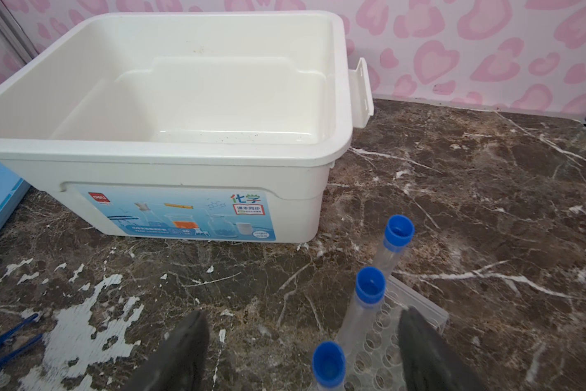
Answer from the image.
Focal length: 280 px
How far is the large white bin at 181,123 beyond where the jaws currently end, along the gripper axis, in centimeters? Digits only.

37.3

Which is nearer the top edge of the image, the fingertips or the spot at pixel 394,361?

the fingertips

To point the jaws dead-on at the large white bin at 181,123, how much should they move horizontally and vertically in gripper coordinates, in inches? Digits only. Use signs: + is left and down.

[7.5, 2.2]

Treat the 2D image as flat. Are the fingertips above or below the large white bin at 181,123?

below

